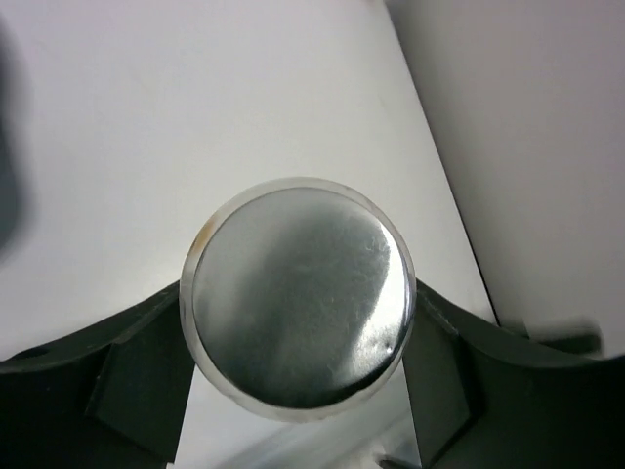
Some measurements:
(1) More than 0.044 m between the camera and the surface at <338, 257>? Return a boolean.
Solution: True
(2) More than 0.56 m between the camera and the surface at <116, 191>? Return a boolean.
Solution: False
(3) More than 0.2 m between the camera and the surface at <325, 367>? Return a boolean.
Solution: False
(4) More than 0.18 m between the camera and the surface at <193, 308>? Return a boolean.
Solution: False
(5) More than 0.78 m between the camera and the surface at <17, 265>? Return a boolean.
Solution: False
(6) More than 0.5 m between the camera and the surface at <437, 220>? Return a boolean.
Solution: True
